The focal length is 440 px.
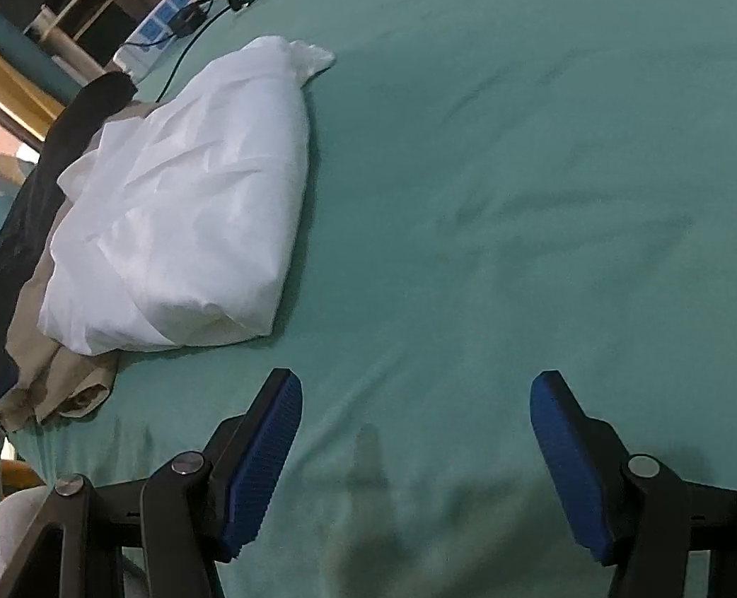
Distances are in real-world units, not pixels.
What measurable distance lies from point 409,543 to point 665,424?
100mm

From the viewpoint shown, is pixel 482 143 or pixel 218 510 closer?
pixel 218 510

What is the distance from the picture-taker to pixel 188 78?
455 mm

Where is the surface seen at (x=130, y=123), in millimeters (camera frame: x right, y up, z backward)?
(-202, 139, -300)

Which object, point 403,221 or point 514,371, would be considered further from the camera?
point 403,221

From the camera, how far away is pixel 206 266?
19.7 centimetres

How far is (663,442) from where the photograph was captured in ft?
0.369

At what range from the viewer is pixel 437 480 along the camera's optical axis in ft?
0.486

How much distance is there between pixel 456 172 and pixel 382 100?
8.5 cm

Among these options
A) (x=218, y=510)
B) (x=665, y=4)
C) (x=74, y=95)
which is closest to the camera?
(x=218, y=510)

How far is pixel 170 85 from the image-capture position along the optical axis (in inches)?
19.11

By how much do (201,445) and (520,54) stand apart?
27.7 centimetres

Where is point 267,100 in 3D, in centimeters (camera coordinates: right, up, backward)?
(-6.3, 11.6, -23.3)

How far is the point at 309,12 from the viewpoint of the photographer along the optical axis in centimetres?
36.3

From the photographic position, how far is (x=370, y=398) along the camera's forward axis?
0.175 m

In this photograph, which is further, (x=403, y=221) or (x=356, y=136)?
(x=356, y=136)

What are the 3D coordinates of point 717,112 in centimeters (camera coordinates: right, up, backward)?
(15.6, 8.3, -13.5)

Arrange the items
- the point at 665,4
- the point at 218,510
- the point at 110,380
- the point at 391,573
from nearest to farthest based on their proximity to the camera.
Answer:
the point at 218,510
the point at 391,573
the point at 665,4
the point at 110,380

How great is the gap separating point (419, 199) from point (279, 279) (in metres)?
0.076

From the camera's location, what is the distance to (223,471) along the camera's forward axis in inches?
3.12

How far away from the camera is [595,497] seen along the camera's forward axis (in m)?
0.067

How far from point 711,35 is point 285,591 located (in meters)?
0.349

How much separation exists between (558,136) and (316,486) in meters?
0.188
